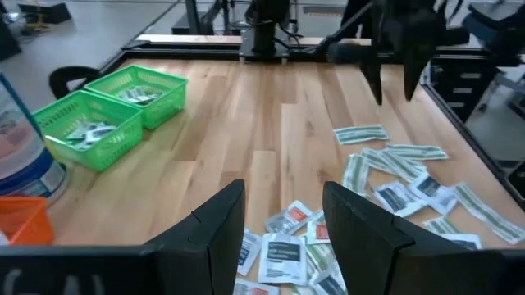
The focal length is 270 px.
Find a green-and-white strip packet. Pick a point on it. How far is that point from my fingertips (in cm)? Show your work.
Where the fingertips would meet: at (288, 196), depth: about 11.0 cm
Green-and-white strip packet: at (420, 152), depth: about 42.9 cm
Ahead = object depth - fingertip depth = 42.9 - 11.0 = 31.9 cm
Right of the fingertips: about 24.4 cm
Down from the fingertips: about -1.5 cm
Total distance = sqrt(ahead^2 + right^2 + down^2) = sqrt(31.9^2 + 24.4^2 + (-1.5)^2) = 40.2 cm
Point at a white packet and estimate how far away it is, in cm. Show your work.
Location: (283, 252)
Edge pixels: (260, 257), (306, 260)
Size in pixels = sqrt((306 - 260)^2 + (260 - 257)^2) = 46 px
True size: about 5.1 cm
Depth = focal length * true size / size in pixels = 270 * 5.1 / 46 = 29.9 cm
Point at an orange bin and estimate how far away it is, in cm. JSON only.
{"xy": [26, 228], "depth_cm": 26.7}
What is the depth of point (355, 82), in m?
0.615
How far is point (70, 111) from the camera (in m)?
0.459
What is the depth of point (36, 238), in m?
0.285
